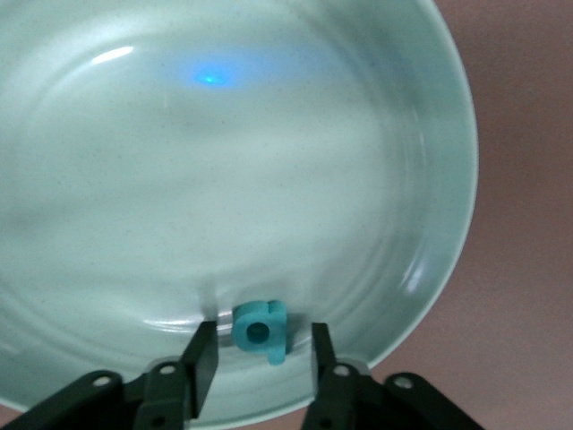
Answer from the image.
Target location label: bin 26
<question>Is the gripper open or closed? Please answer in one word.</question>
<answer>Open</answer>
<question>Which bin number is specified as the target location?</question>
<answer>The specified target location is bin 26.</answer>
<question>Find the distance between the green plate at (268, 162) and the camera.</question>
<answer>12.4 cm</answer>
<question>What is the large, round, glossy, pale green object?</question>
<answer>It is a shallow dish, such as a plate or bowl.</answer>
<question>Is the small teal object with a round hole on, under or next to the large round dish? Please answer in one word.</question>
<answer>On</answer>
